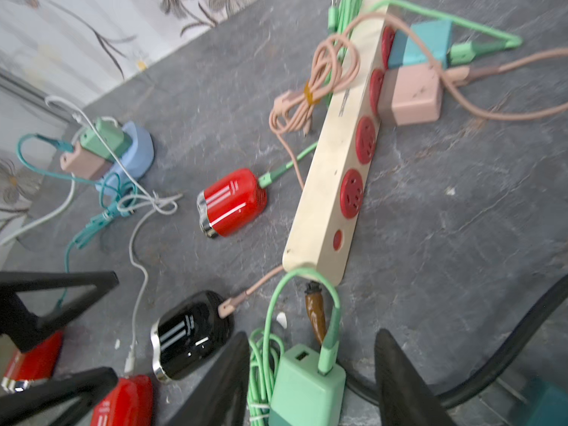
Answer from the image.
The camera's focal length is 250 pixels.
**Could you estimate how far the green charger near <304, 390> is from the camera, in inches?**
6.2 inches

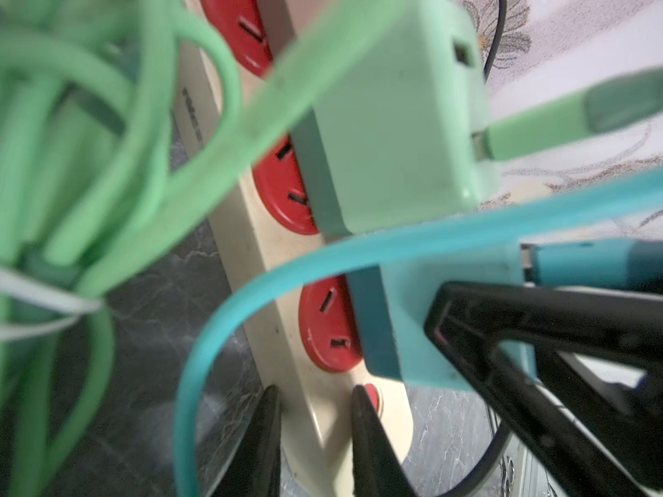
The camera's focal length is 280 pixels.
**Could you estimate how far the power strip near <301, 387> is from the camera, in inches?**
3.3 inches

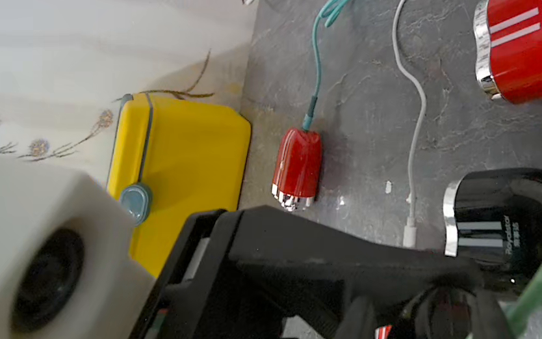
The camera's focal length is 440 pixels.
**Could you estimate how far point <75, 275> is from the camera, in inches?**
4.4 inches

